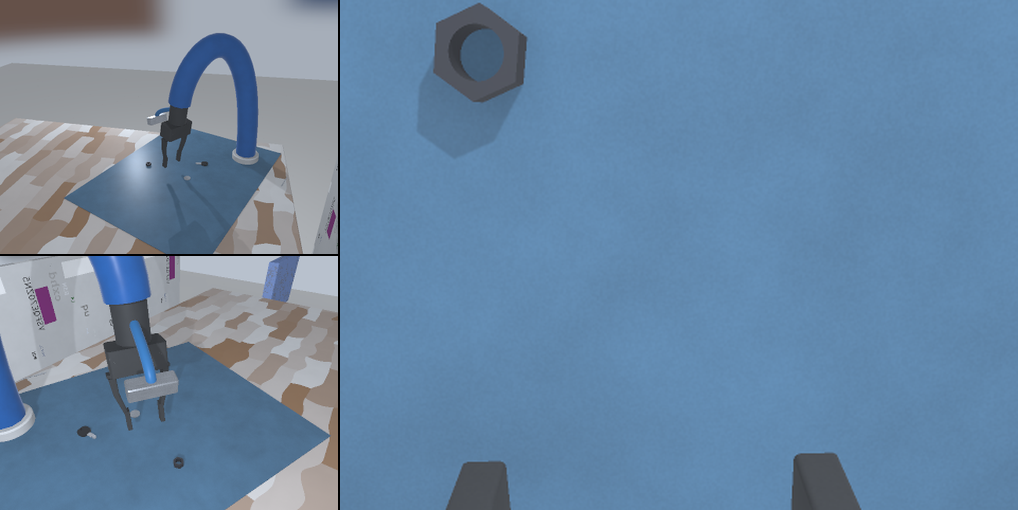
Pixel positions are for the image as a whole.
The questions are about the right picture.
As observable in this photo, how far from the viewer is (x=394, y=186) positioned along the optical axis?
14.8cm

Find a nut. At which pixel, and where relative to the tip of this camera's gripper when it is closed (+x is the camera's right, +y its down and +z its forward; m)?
(452, 50), offset (-0.039, -0.083, 0.007)

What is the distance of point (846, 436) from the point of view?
0.528 feet

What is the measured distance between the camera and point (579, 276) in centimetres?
15.2

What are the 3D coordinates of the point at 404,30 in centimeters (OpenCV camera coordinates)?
(-5.6, -4.6, 14.2)

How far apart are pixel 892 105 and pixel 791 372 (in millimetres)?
60

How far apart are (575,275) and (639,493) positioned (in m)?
0.053

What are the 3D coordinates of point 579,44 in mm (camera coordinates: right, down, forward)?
(-20, -43, 143)

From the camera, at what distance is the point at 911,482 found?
0.536 feet

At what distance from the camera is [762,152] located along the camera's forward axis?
0.486 feet

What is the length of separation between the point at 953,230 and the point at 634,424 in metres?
0.080

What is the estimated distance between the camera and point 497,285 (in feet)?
0.499

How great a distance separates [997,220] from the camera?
0.152 m

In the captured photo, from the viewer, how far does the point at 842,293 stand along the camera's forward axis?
155mm
